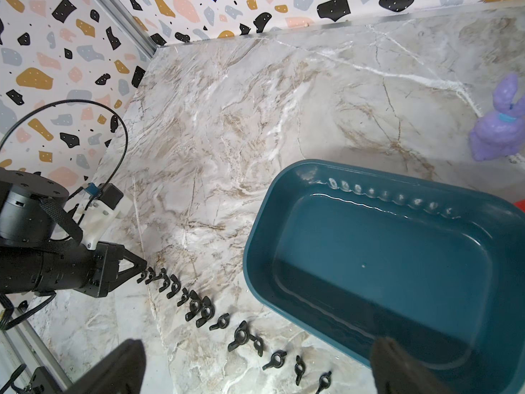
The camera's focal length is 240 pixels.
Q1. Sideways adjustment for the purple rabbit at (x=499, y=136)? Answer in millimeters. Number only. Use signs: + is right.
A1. +227

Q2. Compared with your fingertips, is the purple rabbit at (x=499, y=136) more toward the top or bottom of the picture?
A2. top

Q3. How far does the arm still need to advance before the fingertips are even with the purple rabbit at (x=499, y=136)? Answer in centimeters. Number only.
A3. 17.5

